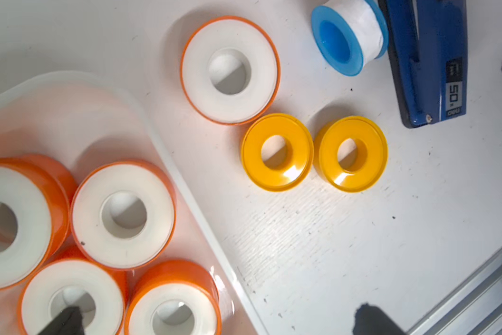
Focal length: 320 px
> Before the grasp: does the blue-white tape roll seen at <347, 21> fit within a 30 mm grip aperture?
nope
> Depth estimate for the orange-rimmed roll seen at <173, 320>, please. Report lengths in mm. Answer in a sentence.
From the viewpoint of this photo, the orange-rimmed roll seen at <173, 320> is 254 mm away.
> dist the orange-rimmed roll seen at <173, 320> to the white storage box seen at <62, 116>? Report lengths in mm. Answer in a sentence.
The Euclidean distance from the orange-rimmed roll seen at <173, 320> to the white storage box seen at <62, 116> measures 169 mm.
